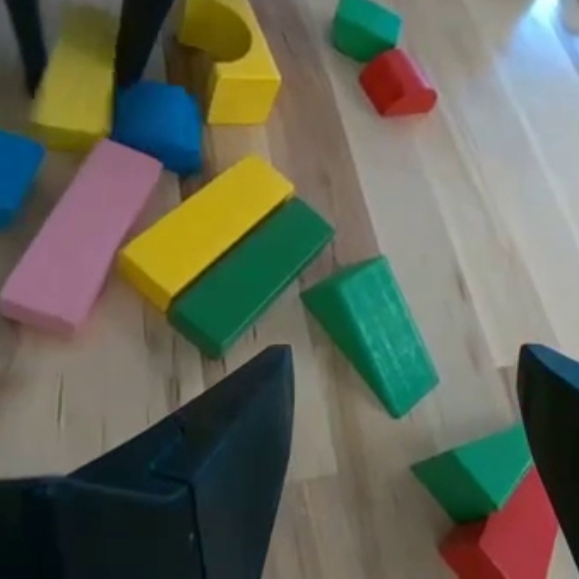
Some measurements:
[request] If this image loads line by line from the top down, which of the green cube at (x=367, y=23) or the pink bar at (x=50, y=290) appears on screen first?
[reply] The green cube
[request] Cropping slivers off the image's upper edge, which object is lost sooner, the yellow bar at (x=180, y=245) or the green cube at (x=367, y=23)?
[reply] The green cube
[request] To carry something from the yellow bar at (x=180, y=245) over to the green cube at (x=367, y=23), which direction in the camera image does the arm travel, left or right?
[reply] Right
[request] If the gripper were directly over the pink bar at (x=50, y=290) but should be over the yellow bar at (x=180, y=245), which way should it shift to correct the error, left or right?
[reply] Right
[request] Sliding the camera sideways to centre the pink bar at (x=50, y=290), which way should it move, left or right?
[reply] Left
